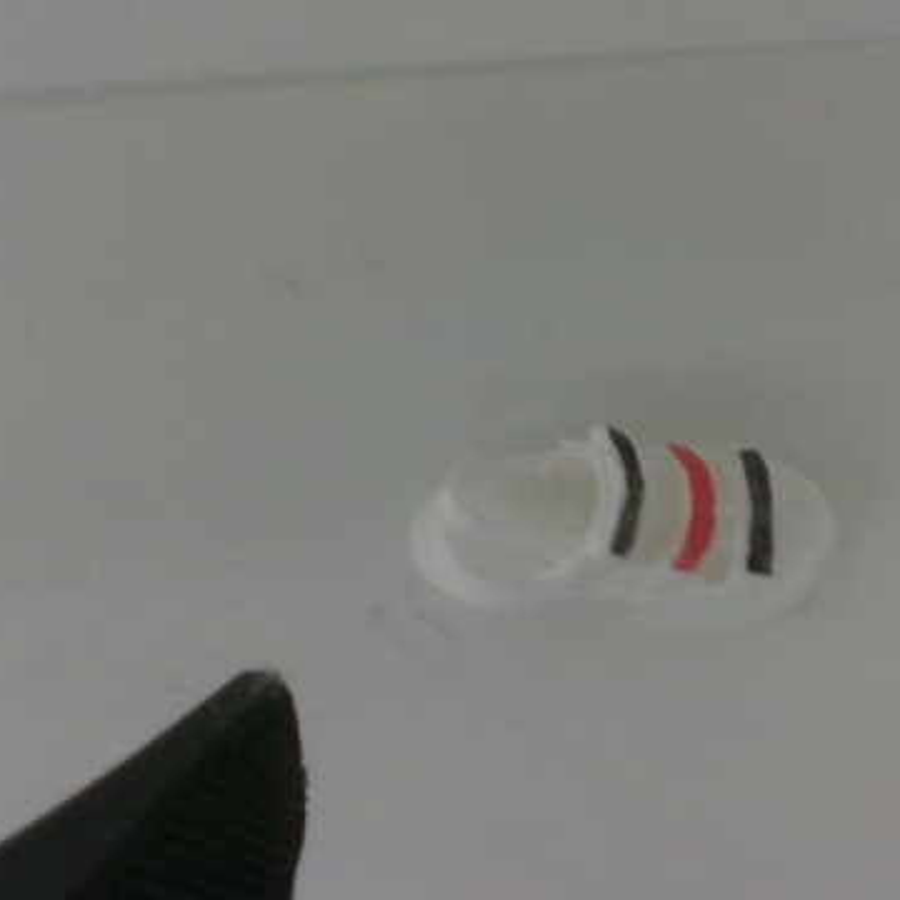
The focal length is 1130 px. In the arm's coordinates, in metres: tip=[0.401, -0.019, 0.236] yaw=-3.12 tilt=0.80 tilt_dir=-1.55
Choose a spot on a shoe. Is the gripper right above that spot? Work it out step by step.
Shoe: pixel (623, 521)
Spot straight below the gripper: below the image
Error right in the image ~ 0.003 m
Error up in the image ~ 0.103 m
Image right, in the arm's axes = (cos(yaw), sin(yaw)) = (cos(-3.12), sin(-3.12)) = (-1.000, -0.022)
Image up, in the arm's axes = (-sin(yaw), cos(yaw)) = (0.022, -1.000)
Move = error right * image right + error up * image up = 0.003 * (-1.000, -0.022) + 0.103 * (0.022, -1.000) = (-0.001, -0.103) m
Target = tip + move = (0.401, -0.019) + (-0.001, -0.103) = (0.400, -0.122) m
Length of the move = sqrt((-0.001)**2 + (-0.103)**2) = 0.103 m
Lined up (within 0.02 m)? 0.103 >= 0.02, so no
